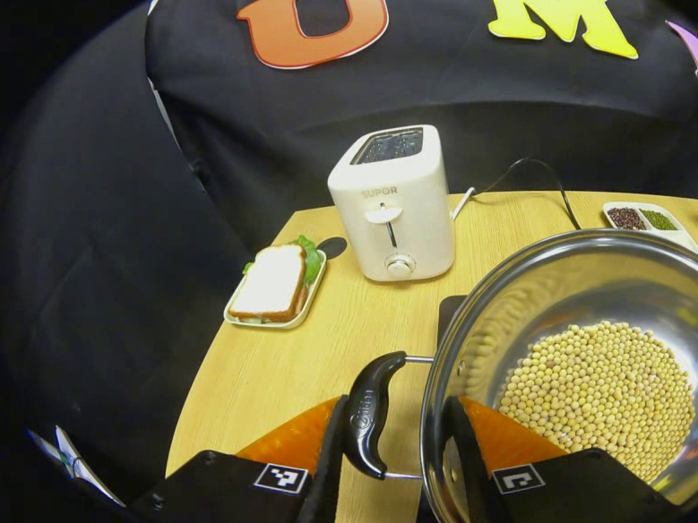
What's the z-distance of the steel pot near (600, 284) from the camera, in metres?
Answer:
0.155 m
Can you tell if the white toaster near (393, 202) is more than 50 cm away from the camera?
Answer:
no
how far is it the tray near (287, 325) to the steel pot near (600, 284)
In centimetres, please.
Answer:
32.3 cm
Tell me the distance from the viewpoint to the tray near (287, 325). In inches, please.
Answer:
12.9 in
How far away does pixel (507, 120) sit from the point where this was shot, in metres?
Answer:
0.406 m
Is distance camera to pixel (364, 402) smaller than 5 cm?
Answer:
no
